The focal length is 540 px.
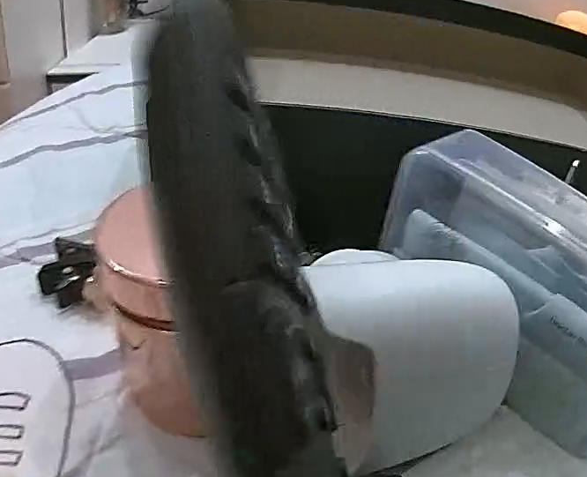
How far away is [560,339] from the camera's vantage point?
125 mm

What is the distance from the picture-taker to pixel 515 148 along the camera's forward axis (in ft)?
0.534

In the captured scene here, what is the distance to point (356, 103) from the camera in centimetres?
30.4

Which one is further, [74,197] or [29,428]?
[74,197]

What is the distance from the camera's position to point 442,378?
0.369 ft

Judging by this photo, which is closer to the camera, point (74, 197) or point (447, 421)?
point (447, 421)

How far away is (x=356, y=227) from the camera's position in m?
0.184

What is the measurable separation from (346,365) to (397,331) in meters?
0.012

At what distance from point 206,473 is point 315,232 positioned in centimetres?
9.1

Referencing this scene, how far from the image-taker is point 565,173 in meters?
0.166

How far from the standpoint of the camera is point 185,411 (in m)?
0.125

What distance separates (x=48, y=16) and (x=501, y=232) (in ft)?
3.974

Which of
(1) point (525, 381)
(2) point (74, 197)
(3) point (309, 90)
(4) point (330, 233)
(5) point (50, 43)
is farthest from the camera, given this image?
(5) point (50, 43)

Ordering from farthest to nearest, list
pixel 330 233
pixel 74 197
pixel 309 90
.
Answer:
pixel 309 90
pixel 74 197
pixel 330 233

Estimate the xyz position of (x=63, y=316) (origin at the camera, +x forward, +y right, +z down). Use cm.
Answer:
(15.7, -7.1, 2.2)

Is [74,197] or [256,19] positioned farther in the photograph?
[256,19]

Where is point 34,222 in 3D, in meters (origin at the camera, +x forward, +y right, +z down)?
(0.193, -0.099, -0.010)

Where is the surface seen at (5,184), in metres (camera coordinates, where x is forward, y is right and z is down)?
(0.214, -0.125, -0.029)

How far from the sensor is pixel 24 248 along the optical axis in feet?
0.593

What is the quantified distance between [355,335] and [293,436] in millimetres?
49

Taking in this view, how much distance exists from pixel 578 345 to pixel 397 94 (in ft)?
0.752

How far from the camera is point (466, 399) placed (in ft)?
0.393

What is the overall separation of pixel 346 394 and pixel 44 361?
9.1 centimetres
